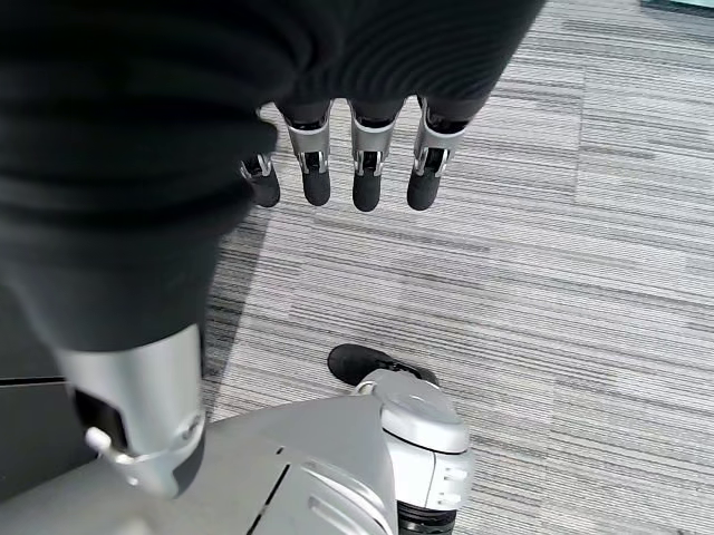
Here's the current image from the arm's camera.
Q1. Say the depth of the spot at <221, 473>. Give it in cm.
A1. 12.7 cm

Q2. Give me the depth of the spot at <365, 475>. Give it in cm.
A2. 16.9 cm

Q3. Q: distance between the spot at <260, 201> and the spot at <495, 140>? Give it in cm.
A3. 61.7 cm

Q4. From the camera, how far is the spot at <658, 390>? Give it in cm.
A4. 53.0 cm

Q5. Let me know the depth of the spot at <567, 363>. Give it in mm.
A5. 555 mm

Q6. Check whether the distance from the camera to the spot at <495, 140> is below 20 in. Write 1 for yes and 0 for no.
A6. 0

